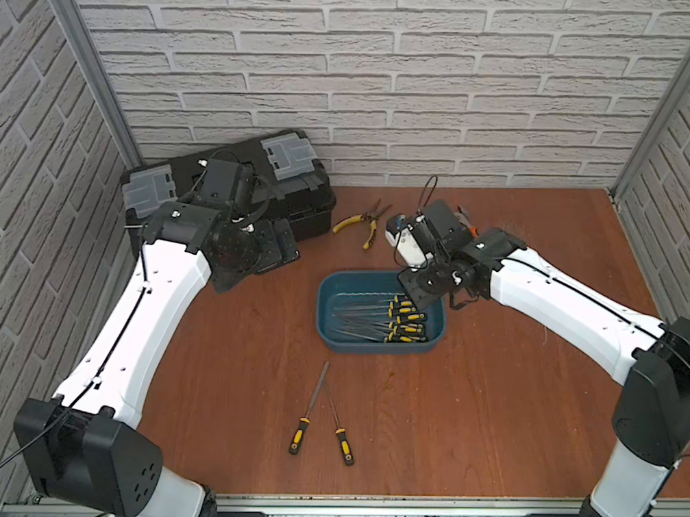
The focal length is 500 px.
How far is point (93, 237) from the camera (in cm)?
103.8
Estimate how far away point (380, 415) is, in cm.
88.6
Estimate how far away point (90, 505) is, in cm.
43.9
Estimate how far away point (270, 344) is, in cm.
96.8
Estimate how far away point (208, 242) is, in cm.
53.0
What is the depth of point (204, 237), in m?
0.520
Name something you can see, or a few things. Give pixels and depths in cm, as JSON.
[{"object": "rightmost file", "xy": [399, 322], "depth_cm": 98.1}, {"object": "yellow handled pliers", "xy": [373, 213], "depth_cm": 116.9}, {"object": "leftmost flat file", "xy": [297, 441], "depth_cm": 83.8}]
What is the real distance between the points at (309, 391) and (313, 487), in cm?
16.2
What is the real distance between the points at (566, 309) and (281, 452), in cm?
55.0
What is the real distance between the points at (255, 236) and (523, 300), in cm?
36.8
